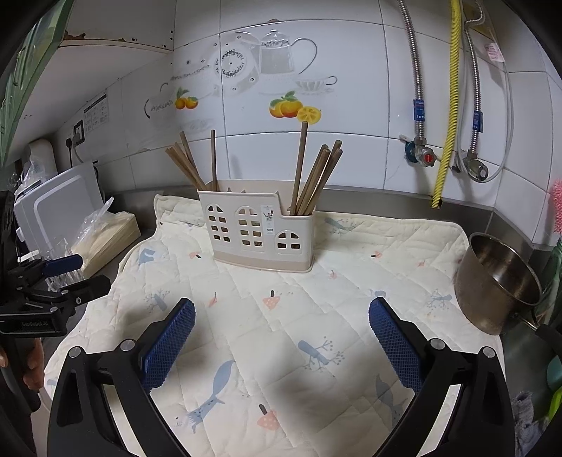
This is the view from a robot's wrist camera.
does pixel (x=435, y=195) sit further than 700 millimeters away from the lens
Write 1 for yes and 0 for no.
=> 0
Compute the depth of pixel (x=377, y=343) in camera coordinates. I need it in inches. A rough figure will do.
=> 9 inches
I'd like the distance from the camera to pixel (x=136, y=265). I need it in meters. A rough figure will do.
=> 0.39 meters
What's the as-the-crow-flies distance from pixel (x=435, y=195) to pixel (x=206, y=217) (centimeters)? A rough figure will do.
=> 46 centimeters
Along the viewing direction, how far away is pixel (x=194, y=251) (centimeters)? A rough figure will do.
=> 43 centimeters
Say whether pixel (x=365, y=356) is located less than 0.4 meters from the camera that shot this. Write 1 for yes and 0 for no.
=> 1
